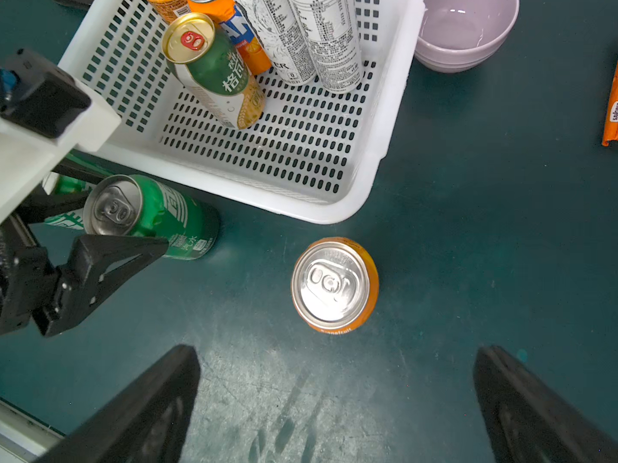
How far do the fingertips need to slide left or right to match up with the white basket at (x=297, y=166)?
42 millimetres left.
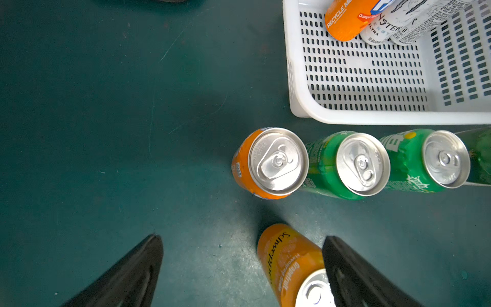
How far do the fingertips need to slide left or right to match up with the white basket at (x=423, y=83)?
328 millimetres right.
